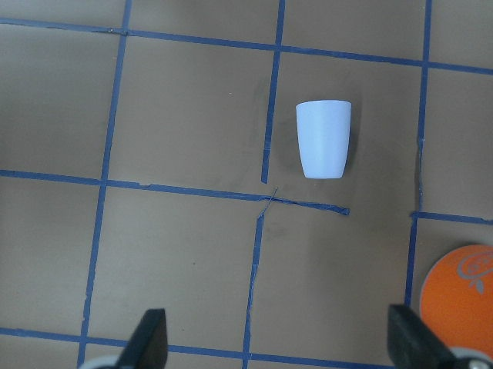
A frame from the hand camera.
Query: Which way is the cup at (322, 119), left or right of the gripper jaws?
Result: Right.
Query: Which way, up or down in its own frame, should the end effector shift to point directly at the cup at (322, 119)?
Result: Up.
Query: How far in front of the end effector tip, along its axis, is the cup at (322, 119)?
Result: 34.1 centimetres.
